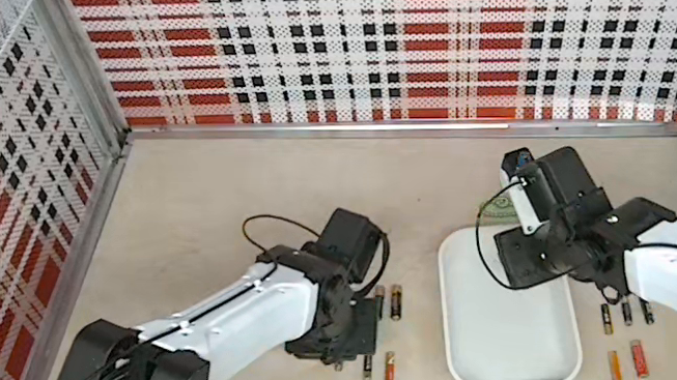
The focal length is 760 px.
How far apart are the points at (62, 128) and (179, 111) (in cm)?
19.1
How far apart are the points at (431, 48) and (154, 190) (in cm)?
48.2
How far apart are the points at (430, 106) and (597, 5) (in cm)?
32.1
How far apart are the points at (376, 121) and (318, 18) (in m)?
0.224
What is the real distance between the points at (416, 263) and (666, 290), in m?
0.489
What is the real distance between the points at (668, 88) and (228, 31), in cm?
70.7
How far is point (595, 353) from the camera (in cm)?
98.6
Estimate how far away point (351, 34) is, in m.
1.157
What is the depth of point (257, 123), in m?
1.285
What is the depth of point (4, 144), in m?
0.984
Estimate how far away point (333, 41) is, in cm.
117.1
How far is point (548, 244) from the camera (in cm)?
77.9
